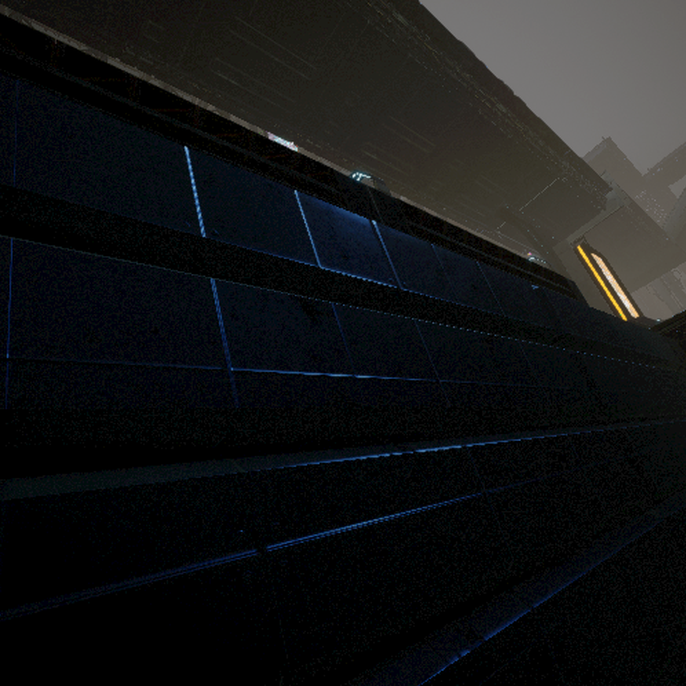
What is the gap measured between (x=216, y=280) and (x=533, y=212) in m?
25.1

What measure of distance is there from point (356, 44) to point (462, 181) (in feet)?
27.2

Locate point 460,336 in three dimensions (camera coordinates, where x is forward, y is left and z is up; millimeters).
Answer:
(3426, -925, 48)

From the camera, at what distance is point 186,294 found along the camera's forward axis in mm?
2010

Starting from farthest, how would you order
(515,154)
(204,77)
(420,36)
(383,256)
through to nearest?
1. (515,154)
2. (420,36)
3. (204,77)
4. (383,256)

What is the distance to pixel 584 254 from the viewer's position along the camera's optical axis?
17741 millimetres

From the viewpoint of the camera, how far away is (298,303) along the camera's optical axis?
244 centimetres

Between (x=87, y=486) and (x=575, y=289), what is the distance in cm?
923

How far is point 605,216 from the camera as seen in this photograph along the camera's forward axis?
2544cm

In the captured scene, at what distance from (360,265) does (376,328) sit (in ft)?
1.76

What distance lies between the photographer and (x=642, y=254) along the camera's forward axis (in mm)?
38973

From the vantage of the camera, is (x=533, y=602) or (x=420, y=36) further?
(x=420, y=36)

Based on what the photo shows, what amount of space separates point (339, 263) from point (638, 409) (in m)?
4.81

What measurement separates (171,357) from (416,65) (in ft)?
53.1

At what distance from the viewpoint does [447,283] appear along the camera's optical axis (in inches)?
149

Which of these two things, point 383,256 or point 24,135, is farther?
point 383,256

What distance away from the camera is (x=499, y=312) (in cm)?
418

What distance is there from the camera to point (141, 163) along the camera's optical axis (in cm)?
228

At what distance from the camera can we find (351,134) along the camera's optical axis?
1636 cm

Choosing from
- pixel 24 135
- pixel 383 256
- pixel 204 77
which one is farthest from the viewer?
pixel 204 77

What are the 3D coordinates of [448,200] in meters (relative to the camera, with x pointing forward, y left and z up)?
(20.94, -5.01, 6.74)

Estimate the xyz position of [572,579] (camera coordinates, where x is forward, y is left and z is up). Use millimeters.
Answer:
(2662, -1434, -1476)

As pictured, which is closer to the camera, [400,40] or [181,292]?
[181,292]
